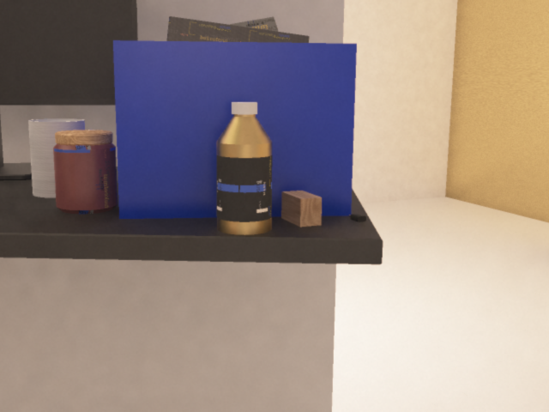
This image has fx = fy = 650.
**Depth of the monitor @ (5, 65) from the viewer? [centimetres] Roughly is fine. Return JSON.**
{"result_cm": 115}

**Can you tell how far the jar @ (85, 171) is from the camera? [centimetres] Roughly is fine. Return JSON.**
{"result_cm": 83}

**If you stretched a string from the jar @ (85, 171) straight to the bottle @ (244, 174), how long would it be? [centimetres] Roughly is fine. Return JSON.**
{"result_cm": 23}

